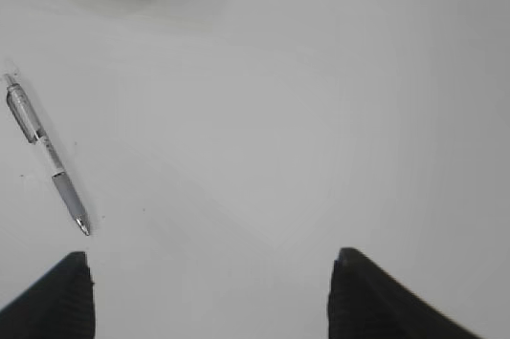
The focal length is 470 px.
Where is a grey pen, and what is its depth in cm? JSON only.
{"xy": [17, 101], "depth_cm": 38.9}
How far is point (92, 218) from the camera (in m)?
0.39
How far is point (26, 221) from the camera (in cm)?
38.6
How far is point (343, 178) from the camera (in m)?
0.42
